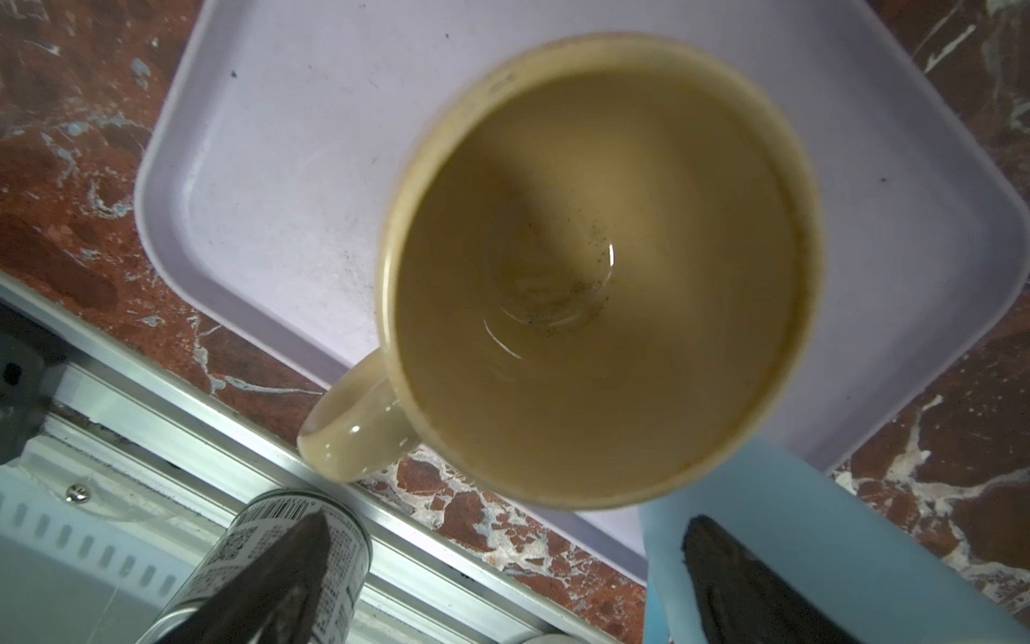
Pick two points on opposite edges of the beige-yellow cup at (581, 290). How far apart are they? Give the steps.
Real size ≈ 8.4 cm
Opposite edges: (387, 217), (792, 369)
Apparent size = √((792 - 387)² + (369 - 217)²) = 433 px
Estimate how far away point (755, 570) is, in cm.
7.1
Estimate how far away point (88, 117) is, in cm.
13.9
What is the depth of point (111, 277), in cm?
15.6
